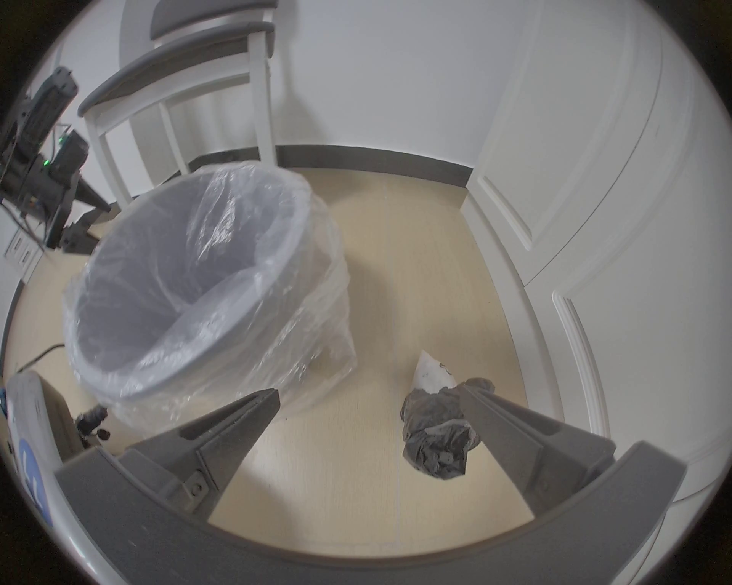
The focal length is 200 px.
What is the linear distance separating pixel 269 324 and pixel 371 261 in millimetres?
348

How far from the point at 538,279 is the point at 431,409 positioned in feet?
1.016

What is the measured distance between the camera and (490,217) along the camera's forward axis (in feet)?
1.409

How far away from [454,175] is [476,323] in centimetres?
66.0

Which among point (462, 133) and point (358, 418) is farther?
point (462, 133)

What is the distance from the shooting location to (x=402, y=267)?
437 mm

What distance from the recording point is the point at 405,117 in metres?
0.537

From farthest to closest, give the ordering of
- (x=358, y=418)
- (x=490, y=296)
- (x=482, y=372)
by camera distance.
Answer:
(x=490, y=296) → (x=482, y=372) → (x=358, y=418)

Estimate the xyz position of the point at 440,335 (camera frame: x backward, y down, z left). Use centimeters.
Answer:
(-35.1, 7.8, -14.0)

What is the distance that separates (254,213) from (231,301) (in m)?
0.126

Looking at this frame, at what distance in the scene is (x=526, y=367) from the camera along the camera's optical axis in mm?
302

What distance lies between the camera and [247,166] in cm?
15.8

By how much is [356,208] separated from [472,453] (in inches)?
24.73

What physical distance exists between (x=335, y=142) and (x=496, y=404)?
843mm

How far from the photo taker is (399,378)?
0.987 ft

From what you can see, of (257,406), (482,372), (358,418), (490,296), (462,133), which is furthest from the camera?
(462,133)

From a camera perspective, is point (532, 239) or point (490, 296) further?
point (490, 296)

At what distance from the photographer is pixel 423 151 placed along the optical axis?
636 mm

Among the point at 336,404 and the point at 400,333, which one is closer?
the point at 336,404

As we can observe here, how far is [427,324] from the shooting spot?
1.187ft

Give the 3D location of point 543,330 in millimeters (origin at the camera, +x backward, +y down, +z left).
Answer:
(-263, 63, -306)

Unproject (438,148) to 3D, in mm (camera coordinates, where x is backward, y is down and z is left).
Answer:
(-621, -557, -282)

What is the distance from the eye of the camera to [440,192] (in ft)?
2.254
